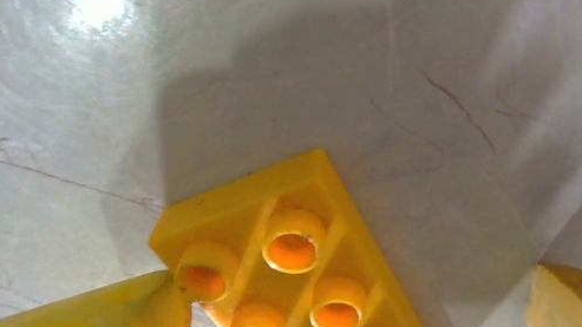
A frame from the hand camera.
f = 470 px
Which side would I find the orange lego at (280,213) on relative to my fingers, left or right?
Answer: left
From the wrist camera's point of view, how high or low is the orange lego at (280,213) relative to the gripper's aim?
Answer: 1.1 inches up
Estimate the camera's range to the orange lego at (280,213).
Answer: roughly 2.9 inches
